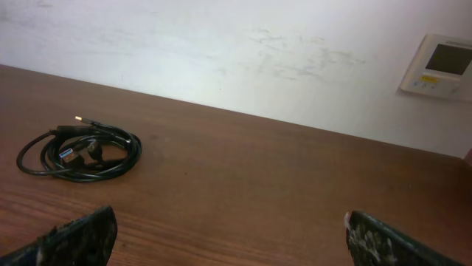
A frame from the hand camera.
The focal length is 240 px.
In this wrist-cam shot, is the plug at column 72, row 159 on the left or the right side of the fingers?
Left.
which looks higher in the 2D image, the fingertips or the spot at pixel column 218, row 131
The spot at pixel column 218, row 131 is higher in the 2D image.
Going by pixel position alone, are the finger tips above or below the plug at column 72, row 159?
In the camera image, the finger tips are below the plug at column 72, row 159.
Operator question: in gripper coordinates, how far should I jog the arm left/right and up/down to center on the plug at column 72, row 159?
Move 9.3 inches left and 4.2 inches down.
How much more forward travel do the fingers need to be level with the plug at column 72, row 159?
8.8 inches or so.
